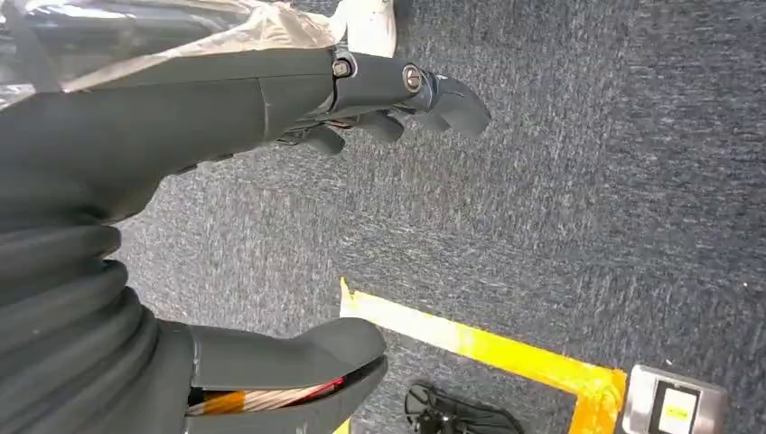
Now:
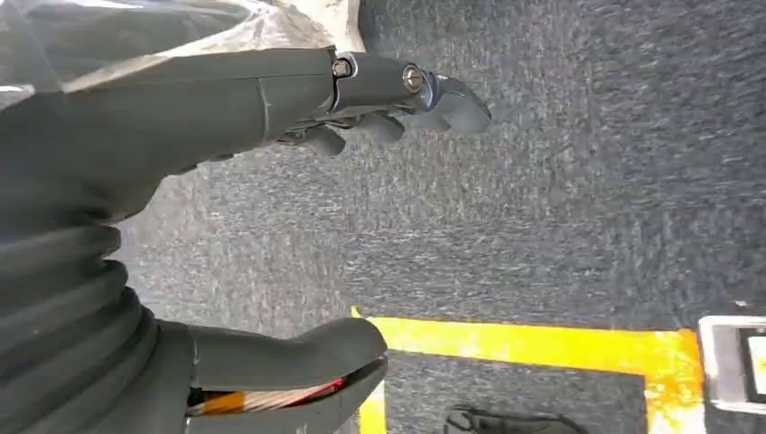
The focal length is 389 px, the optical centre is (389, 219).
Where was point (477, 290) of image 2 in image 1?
[457, 294]
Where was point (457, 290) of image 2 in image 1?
[440, 289]
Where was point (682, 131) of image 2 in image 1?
[671, 209]
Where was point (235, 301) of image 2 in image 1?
[229, 242]
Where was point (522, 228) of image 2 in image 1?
[509, 252]
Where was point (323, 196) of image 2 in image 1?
[329, 169]
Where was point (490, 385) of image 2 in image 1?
[451, 372]
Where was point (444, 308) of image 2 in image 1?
[425, 301]
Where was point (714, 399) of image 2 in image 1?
[624, 425]
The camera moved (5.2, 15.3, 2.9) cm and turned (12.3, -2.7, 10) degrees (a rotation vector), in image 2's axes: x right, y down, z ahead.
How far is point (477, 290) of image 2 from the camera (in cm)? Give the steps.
Match in image 1: (457, 294)
Lens distortion: small
Corrected for the turn = (457, 294) rotated by (-12.3, 2.7, -10) degrees = (502, 371)
Shift in y = 371 - 290 = 81 px
Pixels from centre = 371 - 219 = 152 px
Depth = (focal length × move down - pixels from centre × move ahead) / shift = (389 × 15.3 - 152 × 2.9) / 81 = (5951.7 - 440.8) / 81 = 5510.9 / 81 = 68.0 cm
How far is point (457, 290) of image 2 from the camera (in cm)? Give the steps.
Match in image 1: (440, 289)
Lens distortion: small
Corrected for the turn = (440, 289) rotated by (-12.3, 2.7, -10) degrees = (482, 368)
Shift in y = 368 - 290 = 78 px
Pixels from centre = 368 - 219 = 149 px
Depth = (focal length × move down - pixels from centre × move ahead) / shift = (389 × 15.3 - 149 × 2.9) / 78 = (5951.7 - 432.1) / 78 = 5519.6 / 78 = 70.8 cm
